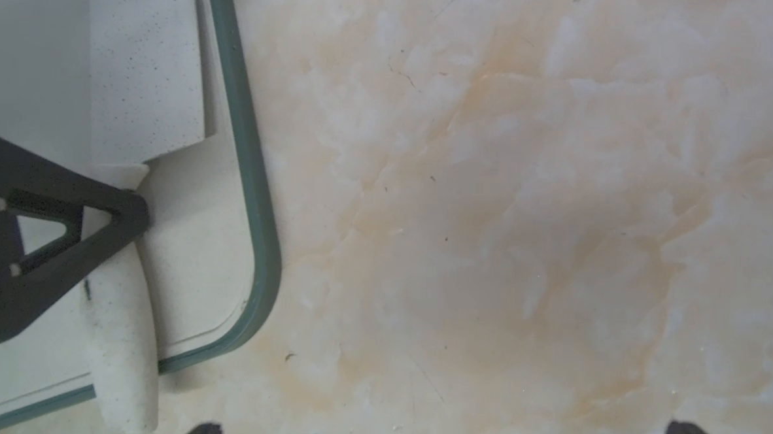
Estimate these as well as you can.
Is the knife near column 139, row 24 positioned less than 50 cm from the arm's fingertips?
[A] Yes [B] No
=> [A]
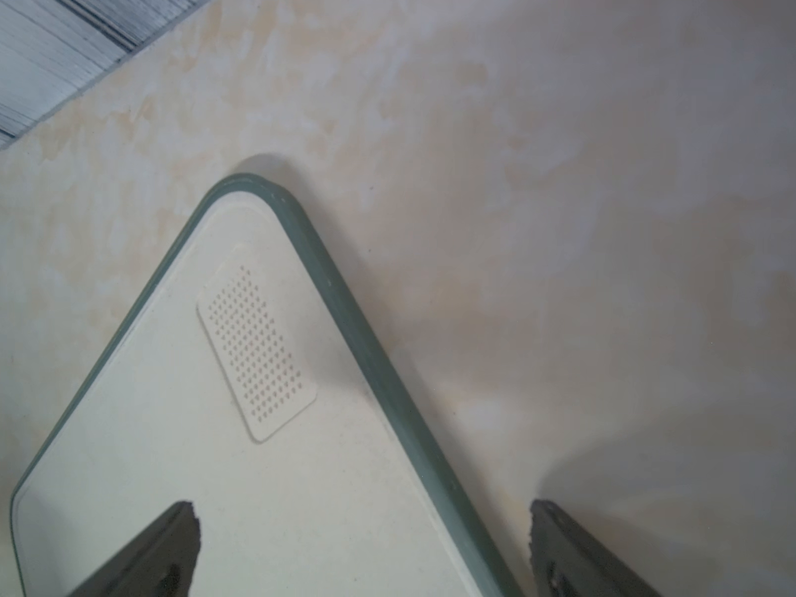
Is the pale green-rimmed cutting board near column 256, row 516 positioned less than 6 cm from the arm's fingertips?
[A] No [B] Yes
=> [A]
